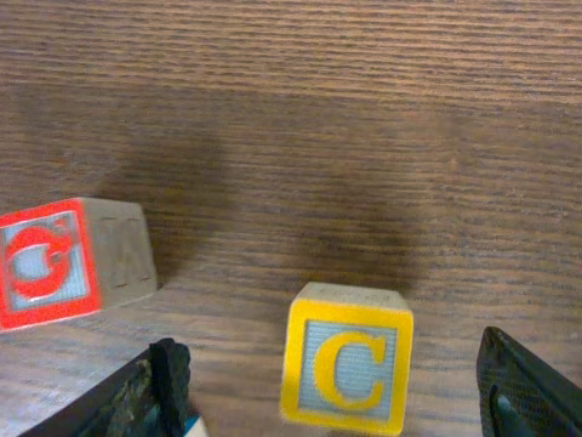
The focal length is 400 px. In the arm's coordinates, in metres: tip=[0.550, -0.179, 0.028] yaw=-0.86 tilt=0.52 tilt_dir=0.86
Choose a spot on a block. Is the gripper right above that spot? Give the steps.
Block: pixel (349, 328)
Where the gripper would land: (314, 358)
Error right in the image ≈ 0.009 m
Error up in the image ≈ 0.008 m
Image right, in the arm's axes = (cos(yaw), sin(yaw)) = (cos(-0.86), sin(-0.86)) = (0.652, -0.758)
Image up, in the arm's axes = (-sin(yaw), cos(yaw)) = (0.758, 0.652)
Move = error right · image right + error up · image up = 0.009 · (0.652, -0.758) + 0.008 · (0.758, 0.652) = (0.012, -0.002) m
Target = tip + move = (0.550, -0.179) + (0.012, -0.002) = (0.562, -0.181) m
Length of the move = √(0.012² + (-0.002)²) = 0.012 m
Lined up (within 0.02 m)? 0.012 < 0.02, so yes
